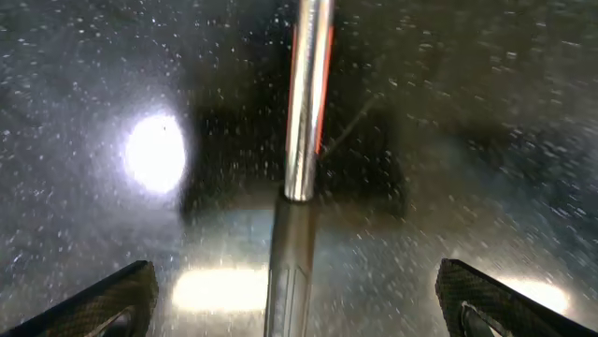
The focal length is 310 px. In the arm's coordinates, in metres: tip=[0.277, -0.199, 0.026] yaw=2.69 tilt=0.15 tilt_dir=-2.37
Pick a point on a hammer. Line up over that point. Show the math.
Hammer: pixel (307, 93)
Where the gripper would land: (296, 225)
Error right in the picture: about 0.003 m
Error up in the picture: about 0.051 m
Picture right, in the arm's axes = (cos(yaw), sin(yaw)) = (cos(2.69), sin(2.69)) = (-0.900, 0.436)
Picture up, in the arm's axes = (-sin(yaw), cos(yaw)) = (-0.436, -0.900)
Move = error right * picture right + error up * picture up = 0.003 * (-0.900, 0.436) + 0.051 * (-0.436, -0.900) = (-0.025, -0.045) m
Target = tip + move = (0.277, -0.199) + (-0.025, -0.045) = (0.252, -0.244) m
Length of the move = sqrt((-0.025)^2 + (-0.045)^2) = 0.051 m
Already lined up (within 0.02 m)? 0.051 >= 0.02, so no
